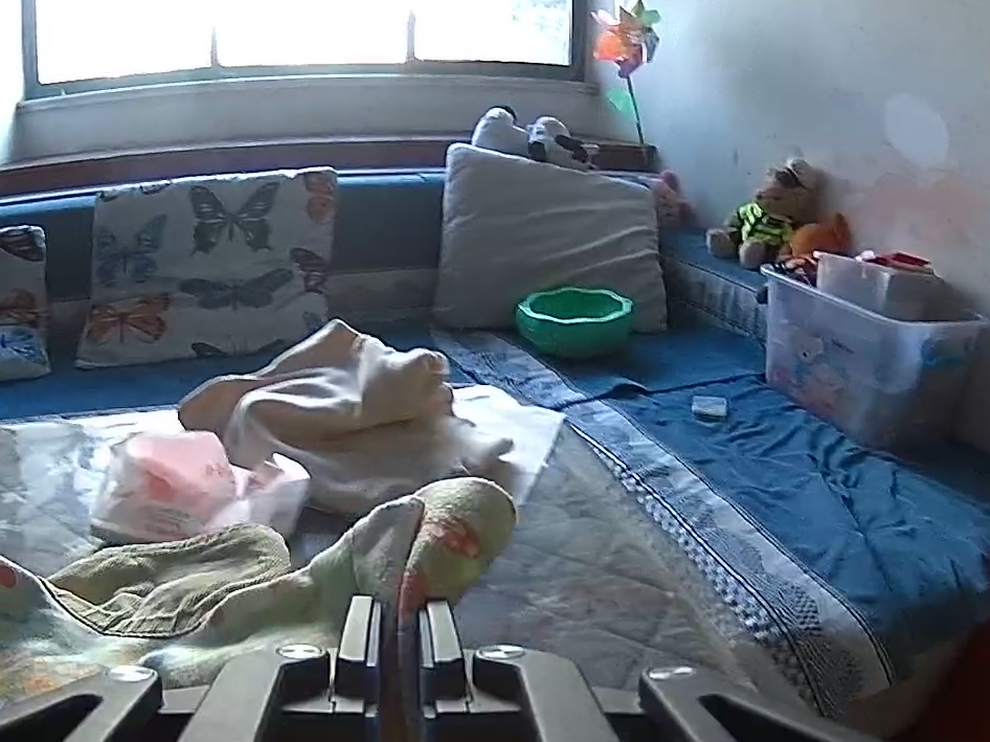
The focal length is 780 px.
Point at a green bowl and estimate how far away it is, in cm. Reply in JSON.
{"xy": [574, 317], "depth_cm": 180.2}
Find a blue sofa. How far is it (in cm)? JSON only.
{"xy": [761, 458], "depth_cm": 122.2}
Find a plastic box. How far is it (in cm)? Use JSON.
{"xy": [865, 354], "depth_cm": 124.4}
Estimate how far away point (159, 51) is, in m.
2.496
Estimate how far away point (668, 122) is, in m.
2.268
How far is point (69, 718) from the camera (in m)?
0.077
